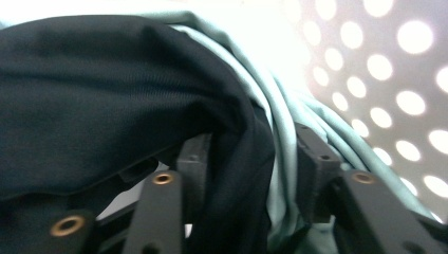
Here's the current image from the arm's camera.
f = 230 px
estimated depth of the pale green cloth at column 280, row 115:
0.080 meters
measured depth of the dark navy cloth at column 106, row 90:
0.072 meters
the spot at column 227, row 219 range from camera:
0.068 meters
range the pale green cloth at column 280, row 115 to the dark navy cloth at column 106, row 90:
0.058 meters
